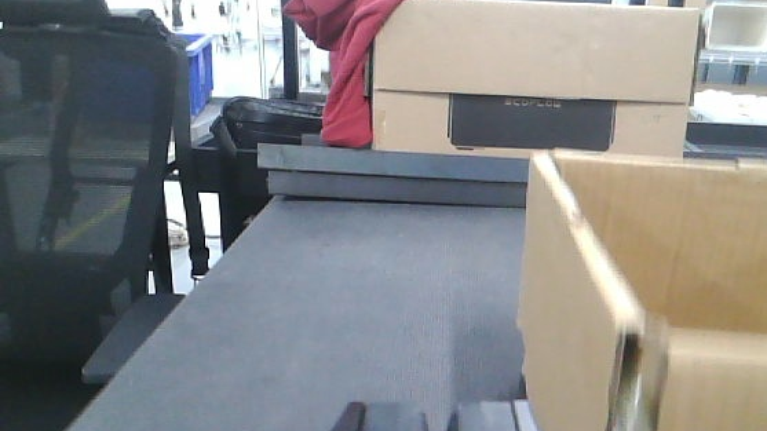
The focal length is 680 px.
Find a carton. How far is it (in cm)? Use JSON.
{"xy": [493, 77], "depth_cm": 95.2}
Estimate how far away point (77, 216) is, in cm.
105.5
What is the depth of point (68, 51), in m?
1.018
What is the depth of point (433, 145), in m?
0.979
